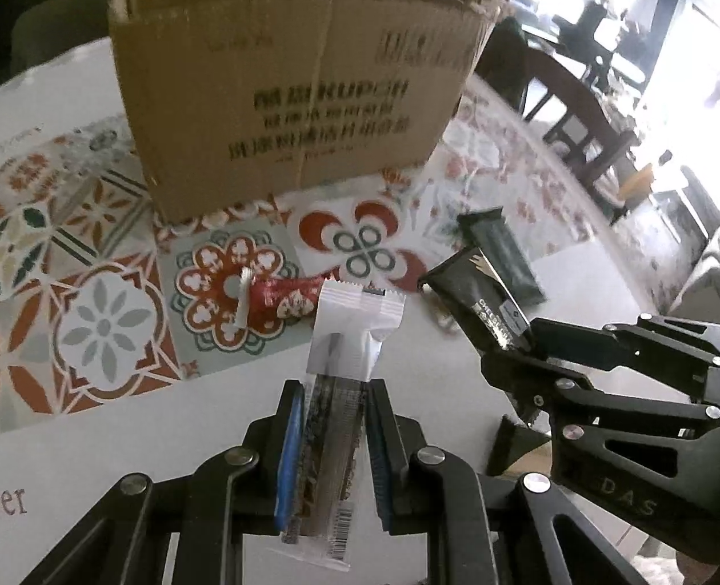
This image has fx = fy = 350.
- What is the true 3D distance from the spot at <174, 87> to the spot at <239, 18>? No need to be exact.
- 2 in.
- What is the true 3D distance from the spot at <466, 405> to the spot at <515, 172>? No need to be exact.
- 10 in.
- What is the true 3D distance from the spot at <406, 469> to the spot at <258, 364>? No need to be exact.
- 5 in.
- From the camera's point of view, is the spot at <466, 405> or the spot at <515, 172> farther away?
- The spot at <515, 172>.
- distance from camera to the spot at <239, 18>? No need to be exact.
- 4 in.
